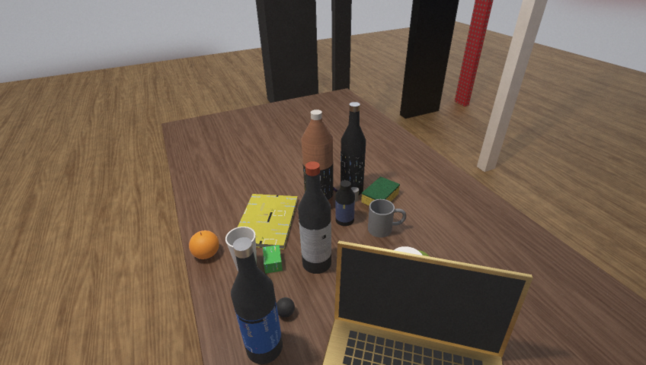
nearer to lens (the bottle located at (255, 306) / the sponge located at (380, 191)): the bottle
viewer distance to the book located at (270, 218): 41.2 inches
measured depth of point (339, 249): 27.0 inches
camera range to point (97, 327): 59.4 inches
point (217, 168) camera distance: 51.2 inches
